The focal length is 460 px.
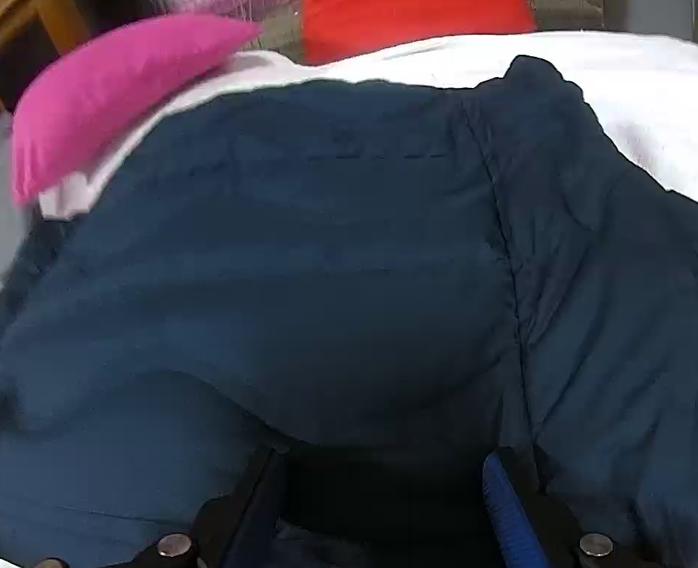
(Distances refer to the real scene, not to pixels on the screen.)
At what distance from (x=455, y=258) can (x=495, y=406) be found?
0.173ft

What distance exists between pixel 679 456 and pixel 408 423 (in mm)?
76

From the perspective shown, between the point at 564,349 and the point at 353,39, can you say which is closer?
the point at 564,349

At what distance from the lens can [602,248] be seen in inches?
5.20

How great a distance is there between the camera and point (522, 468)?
92 mm

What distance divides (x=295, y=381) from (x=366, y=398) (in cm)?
2.3

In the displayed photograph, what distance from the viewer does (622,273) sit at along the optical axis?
123 millimetres

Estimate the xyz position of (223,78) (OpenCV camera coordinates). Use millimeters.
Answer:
(-179, -293, 578)

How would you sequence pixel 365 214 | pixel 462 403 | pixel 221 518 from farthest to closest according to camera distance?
pixel 365 214, pixel 462 403, pixel 221 518

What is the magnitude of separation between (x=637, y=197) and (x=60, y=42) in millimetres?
1057

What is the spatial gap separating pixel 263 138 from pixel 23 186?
463 millimetres

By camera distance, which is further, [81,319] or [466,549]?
[81,319]

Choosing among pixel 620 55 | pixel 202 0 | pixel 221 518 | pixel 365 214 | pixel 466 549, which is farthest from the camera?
pixel 202 0

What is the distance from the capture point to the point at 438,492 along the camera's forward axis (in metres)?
0.11

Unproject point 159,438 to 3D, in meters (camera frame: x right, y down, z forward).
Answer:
(-0.063, 0.049, 0.134)

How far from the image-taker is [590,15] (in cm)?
70.7

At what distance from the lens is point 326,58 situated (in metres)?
0.68

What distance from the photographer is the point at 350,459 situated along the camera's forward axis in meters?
0.12

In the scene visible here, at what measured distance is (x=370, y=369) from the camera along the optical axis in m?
0.13

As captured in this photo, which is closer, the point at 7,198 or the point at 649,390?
the point at 649,390

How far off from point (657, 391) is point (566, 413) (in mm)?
28

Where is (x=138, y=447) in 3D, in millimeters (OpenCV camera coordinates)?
(-72, 53, 135)

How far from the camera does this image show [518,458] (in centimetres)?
9.6
